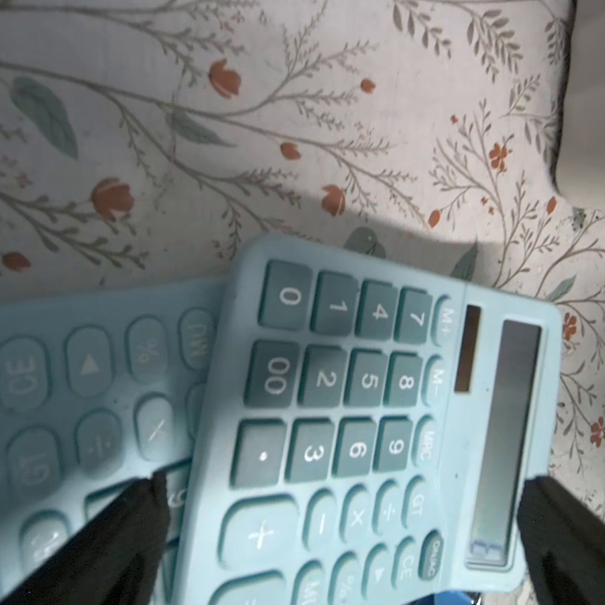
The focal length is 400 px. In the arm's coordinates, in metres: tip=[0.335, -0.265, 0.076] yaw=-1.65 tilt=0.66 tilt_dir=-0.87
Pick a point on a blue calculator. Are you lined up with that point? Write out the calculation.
Blue calculator: pixel (375, 428)
Going straight down, the gripper lands at: (295, 452)
Gap right in the picture ≈ 0.028 m
Gap up in the picture ≈ 0.002 m
Picture right, in the arm's axes = (cos(yaw), sin(yaw)) = (cos(-1.65), sin(-1.65)) = (-0.079, -0.997)
Picture up, in the arm's axes = (-sin(yaw), cos(yaw)) = (0.997, -0.079)
Move = gap right × picture right + gap up × picture up = 0.028 × (-0.079, -0.997) + 0.002 × (0.997, -0.079) = (0.000, -0.028) m
New position = tip + move = (0.335, -0.265) + (0.000, -0.028) = (0.335, -0.293) m
Length of the move = √(0.000² + (-0.028)²) = 0.028 m
Lined up (within 0.02 m)? 0.028 ≥ 0.02, so no
